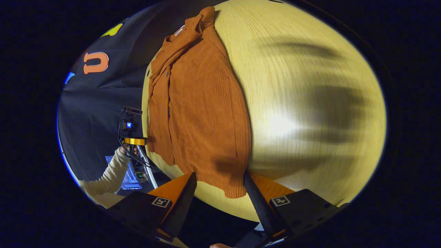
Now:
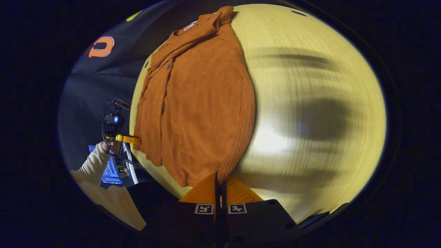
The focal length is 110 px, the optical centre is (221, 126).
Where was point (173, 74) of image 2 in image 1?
[172, 80]
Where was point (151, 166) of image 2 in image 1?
[165, 166]
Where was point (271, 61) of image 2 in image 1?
[252, 57]
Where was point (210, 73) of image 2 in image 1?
[201, 77]
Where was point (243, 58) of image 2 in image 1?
[227, 58]
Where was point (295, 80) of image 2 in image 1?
[276, 71]
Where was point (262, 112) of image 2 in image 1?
[249, 106]
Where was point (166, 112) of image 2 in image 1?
[172, 115]
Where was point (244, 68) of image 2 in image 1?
[229, 67]
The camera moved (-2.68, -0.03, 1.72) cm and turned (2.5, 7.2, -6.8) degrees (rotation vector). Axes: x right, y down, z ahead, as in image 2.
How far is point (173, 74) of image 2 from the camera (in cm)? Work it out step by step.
In image 1: (172, 80)
Lens distortion: too large to triangulate
Depth ≈ 21.9 cm
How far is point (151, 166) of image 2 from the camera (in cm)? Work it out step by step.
In image 1: (165, 166)
Lens distortion: too large to triangulate
Depth ≈ 28.9 cm
